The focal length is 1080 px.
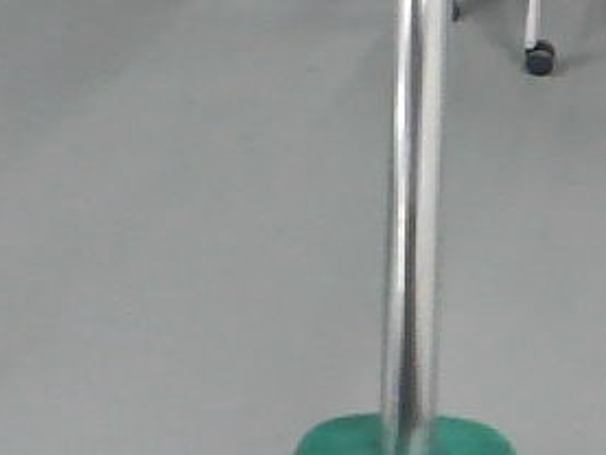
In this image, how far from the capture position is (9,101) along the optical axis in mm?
1993

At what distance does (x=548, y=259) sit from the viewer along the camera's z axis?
1549 mm

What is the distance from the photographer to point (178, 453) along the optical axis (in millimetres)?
1438

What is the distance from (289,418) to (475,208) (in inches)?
17.56

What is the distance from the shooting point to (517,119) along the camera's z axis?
69.51 inches

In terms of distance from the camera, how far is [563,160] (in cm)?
168.2

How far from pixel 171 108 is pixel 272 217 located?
338 millimetres

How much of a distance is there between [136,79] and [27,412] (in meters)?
0.700

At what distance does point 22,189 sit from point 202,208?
1.010 ft

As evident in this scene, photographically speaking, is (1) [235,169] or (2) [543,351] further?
(1) [235,169]

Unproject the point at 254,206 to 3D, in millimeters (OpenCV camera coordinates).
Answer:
(-74, -33, 1730)

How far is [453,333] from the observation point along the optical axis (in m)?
1.478

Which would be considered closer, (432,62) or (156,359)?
(432,62)

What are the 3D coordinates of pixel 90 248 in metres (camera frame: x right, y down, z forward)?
(-0.325, 0.033, 1.720)

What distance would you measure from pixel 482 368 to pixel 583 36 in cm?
73.6

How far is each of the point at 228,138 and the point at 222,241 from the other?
235 millimetres

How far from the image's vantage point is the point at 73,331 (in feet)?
5.279

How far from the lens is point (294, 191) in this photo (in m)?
1.739

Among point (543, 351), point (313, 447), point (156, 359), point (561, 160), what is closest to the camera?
point (313, 447)

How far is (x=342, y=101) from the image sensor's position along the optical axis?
1870 mm

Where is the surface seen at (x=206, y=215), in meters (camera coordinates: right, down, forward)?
(-0.149, -0.019, 1.732)

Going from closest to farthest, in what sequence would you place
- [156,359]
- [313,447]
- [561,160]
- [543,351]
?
[313,447], [543,351], [156,359], [561,160]

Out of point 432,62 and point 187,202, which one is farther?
point 187,202
